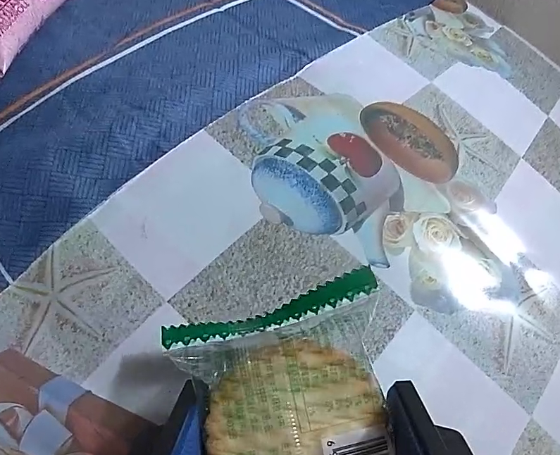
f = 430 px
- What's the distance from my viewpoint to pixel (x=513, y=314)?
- roughly 16.0 cm
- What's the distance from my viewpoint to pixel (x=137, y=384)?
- roughly 12.9 cm
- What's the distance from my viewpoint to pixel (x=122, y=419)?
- roughly 12.2 cm
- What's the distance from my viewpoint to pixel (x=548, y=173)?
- roughly 21.0 cm
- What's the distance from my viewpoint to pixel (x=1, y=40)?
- roughly 17.7 cm
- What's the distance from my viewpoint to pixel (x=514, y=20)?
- roughly 28.9 cm
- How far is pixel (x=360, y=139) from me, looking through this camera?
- roughly 19.6 cm
